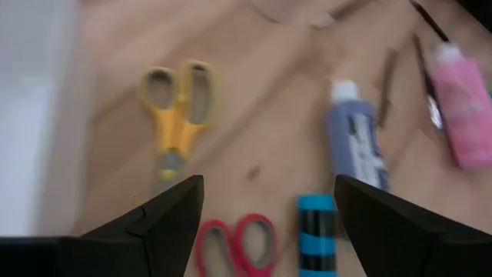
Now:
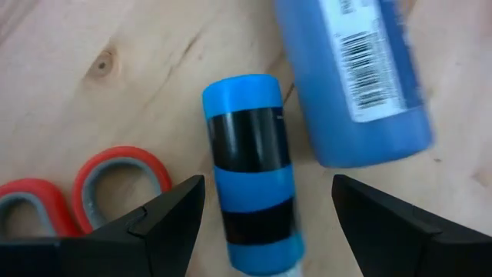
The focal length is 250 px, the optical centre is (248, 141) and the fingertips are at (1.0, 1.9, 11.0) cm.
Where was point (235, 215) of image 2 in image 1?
[306, 255]
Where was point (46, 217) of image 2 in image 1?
[226, 240]
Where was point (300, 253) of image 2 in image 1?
out of view
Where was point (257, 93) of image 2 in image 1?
[323, 203]
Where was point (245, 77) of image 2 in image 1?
[318, 195]
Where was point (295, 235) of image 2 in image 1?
[332, 271]
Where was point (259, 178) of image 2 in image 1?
[319, 240]
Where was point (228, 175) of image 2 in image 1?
[306, 236]
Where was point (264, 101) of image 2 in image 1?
[325, 207]
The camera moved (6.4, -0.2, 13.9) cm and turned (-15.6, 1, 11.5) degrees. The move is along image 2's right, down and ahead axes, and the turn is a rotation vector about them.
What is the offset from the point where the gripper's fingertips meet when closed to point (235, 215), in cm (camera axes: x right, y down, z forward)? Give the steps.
Match in image 1: (306, 255)
Lens distortion: small
With the camera's turn undone = (306, 255) rotated by (15.6, -1, -11.5) degrees = (311, 168)
Parallax in x = 311 - 235 = 76 px
Pixels from centre = 311 - 248 = 63 px
Depth = (focal length × move right - pixels from centre × move ahead) / parallax = (250 × 6.4 - 63 × 13.9) / 76 = (1600 - 875.7) / 76 = 724.3 / 76 = 9.5 cm
Right of the camera = (x - centre x) × depth / focal length = (235 - 248) × 9.5 / 250 = -0.5 cm
Down from the camera = (y - centre y) × depth / focal length = (215 - 141) × 9.5 / 250 = 2.8 cm
Offset = (right, down, depth) - fingertips = (-0.5, 2.8, 9.5) - (1.0, 1.9, 11.0) = (-1.5, 0.9, -1.5) cm
If I closed now, would that point be between the fingertips? yes
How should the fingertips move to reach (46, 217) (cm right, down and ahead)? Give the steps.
Match in image 1: (226, 240)
Lens distortion: small
With the camera's turn undone = (226, 240) rotated by (15.6, -1, -11.5) degrees = (236, 170)
Parallax in x = 236 - 46 = 190 px
Pixels from centre = 236 - 248 = -12 px
Depth = (focal length × move right - pixels from centre × move ahead) / parallax = (250 × 6.4 - (-12) × 13.9) / 190 = (1600 - (-166.8)) / 190 = 1766.8 / 190 = 9.3 cm
Right of the camera = (x - centre x) × depth / focal length = (46 - 248) × 9.3 / 250 = -7.5 cm
Down from the camera = (y - centre y) × depth / focal length = (217 - 141) × 9.3 / 250 = 2.8 cm
Offset = (right, down, depth) - fingertips = (-7.5, 2.8, 9.3) - (1.0, 1.9, 11.0) = (-8.5, 0.9, -1.7) cm
If I closed now, would that point be between the fingertips? no
